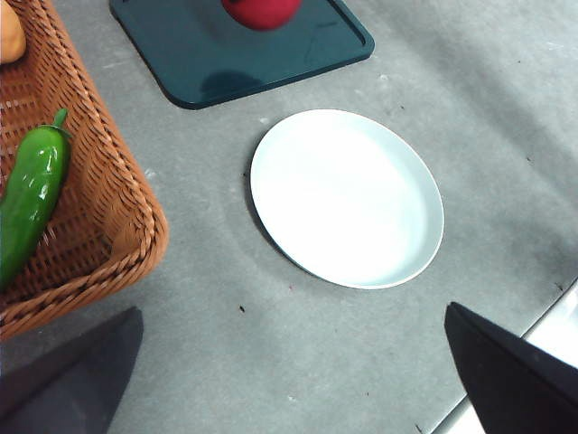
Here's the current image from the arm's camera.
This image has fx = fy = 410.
Q: Find: distance between gripper tips and the plate at (348, 199). Report lengths in meters. Roughly is fine. Digits only.
A: 0.27
Q: Guess how far the green pepper is from the lens. Report lengths in meters. Roughly is fine. Digits only.
A: 0.27
Q: quick check: the green pepper left or right of the tool tip
A: left
